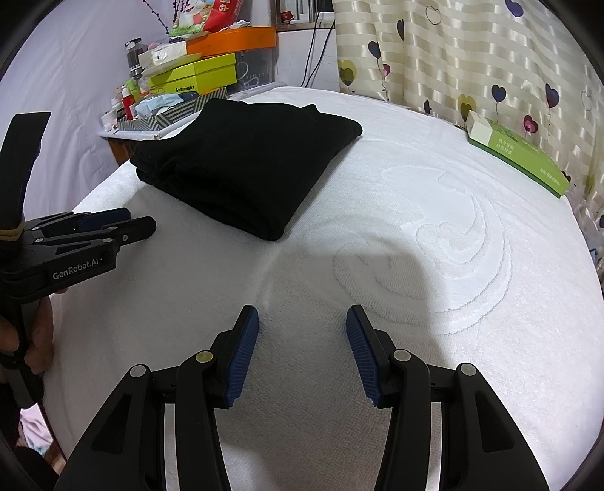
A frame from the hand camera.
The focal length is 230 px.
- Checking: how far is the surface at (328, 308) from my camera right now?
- 12.6 centimetres.
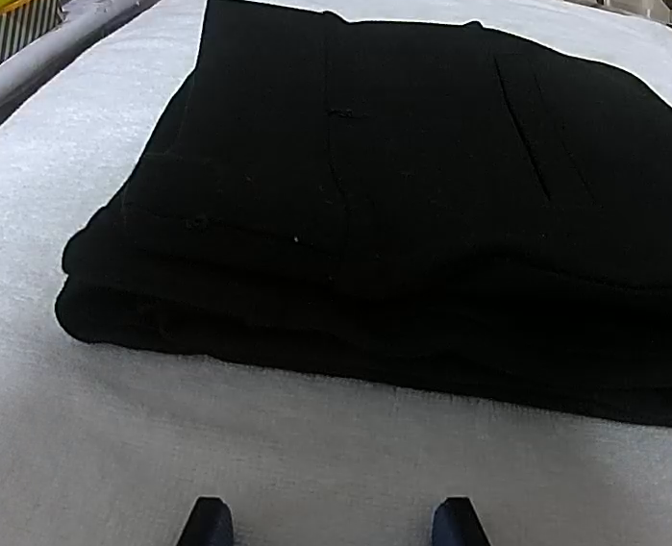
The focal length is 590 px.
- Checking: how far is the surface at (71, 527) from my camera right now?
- 11.3 centimetres.
